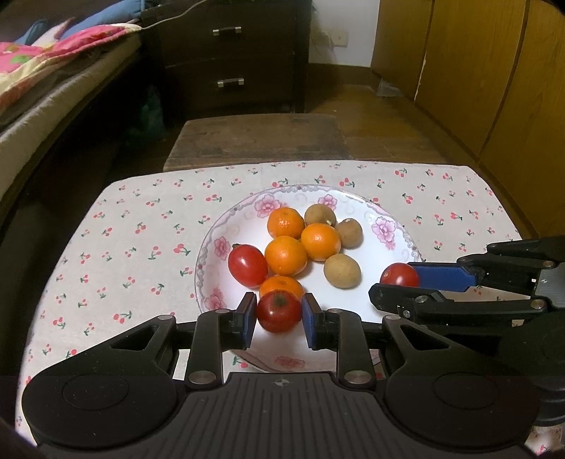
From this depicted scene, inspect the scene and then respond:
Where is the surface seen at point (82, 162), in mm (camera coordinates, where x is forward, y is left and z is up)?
(374, 373, 143)

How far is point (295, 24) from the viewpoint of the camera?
66.5cm

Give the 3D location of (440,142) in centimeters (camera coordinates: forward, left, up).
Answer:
(81.6, -58.9, 36.2)

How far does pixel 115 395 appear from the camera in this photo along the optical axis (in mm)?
46

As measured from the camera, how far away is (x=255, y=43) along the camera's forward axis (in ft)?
2.30

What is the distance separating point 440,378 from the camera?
0.169ft

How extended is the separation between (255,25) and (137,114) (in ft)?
1.55

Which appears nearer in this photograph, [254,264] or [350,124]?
[254,264]

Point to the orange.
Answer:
[281,288]

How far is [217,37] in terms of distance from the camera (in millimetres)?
661

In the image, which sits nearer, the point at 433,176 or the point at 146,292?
the point at 146,292

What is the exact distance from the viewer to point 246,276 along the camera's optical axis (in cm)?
20.3

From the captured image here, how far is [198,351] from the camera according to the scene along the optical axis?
2.90 inches

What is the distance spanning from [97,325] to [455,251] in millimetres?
372

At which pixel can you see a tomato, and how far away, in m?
[278, 311], 0.145 m

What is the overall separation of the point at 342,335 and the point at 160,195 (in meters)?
0.30

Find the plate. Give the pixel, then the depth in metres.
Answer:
(396,231), 0.229 metres

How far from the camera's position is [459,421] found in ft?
0.12

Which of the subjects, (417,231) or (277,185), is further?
(277,185)

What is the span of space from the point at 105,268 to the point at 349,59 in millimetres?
1404
